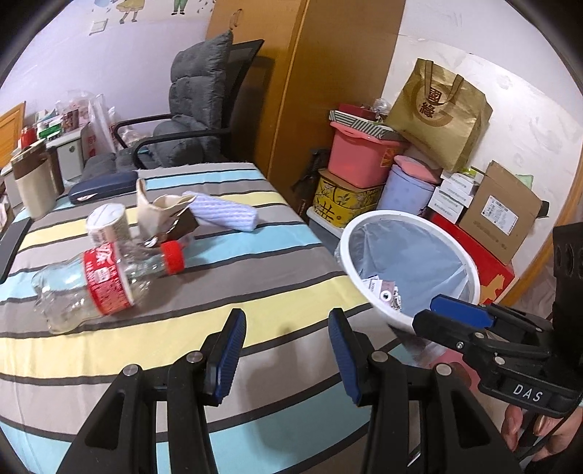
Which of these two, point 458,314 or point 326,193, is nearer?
point 458,314

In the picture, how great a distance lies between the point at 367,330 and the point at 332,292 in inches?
2.23

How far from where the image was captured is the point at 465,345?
95 millimetres

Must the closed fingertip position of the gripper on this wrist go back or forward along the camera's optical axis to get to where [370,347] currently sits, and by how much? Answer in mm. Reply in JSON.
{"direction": "back", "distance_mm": 45}

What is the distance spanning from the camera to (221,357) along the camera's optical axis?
0.078 meters

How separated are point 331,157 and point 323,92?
264mm

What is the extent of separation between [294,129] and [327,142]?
18.3 cm

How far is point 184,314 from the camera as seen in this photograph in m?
0.182

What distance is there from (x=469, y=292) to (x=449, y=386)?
31.3 cm

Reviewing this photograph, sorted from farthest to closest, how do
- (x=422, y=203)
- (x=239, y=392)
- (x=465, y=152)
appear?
(x=422, y=203) > (x=465, y=152) > (x=239, y=392)

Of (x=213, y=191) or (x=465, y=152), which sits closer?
(x=213, y=191)

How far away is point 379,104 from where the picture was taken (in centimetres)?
75.0

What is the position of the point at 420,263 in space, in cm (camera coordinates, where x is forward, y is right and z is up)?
(38.8, 25.9, -1.6)

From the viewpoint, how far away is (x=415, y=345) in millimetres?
244

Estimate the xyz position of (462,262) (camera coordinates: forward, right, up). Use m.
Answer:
(0.306, 0.304, -0.012)

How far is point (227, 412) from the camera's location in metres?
0.128

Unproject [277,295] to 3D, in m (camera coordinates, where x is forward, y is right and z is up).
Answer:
(0.221, -0.012, -0.040)

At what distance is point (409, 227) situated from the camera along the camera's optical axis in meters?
0.384

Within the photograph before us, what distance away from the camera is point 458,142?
47.0 centimetres

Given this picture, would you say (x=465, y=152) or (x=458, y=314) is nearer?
(x=458, y=314)

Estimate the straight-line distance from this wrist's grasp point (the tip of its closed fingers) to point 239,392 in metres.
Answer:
0.078

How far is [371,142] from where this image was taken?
642 millimetres

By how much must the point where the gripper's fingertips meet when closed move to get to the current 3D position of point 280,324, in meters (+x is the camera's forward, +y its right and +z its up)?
(0.066, -0.008, -0.028)

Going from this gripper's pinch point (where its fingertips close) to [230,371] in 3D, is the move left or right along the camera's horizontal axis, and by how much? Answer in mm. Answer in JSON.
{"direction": "left", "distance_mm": 24}

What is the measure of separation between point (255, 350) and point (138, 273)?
0.388 feet

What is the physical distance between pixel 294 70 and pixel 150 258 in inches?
25.95

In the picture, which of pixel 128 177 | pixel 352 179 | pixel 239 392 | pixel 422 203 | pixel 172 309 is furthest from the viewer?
pixel 352 179
